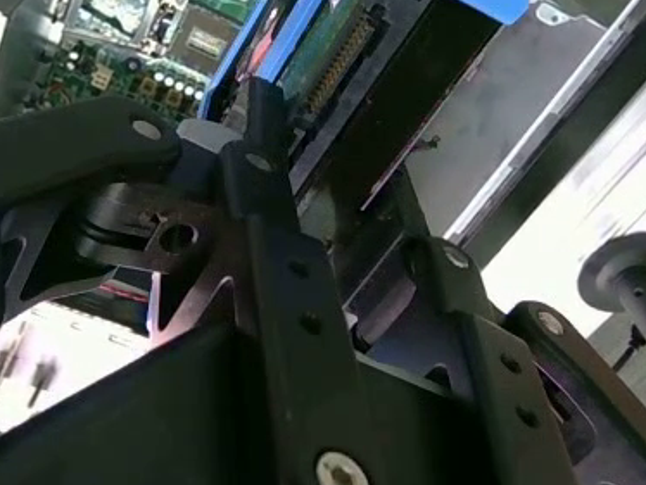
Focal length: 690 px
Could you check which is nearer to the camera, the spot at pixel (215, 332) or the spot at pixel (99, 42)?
The spot at pixel (215, 332).
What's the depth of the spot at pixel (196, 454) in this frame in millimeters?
69 millimetres.
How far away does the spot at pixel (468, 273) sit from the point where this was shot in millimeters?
126 millimetres.
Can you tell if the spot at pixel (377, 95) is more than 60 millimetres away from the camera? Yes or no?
Yes.
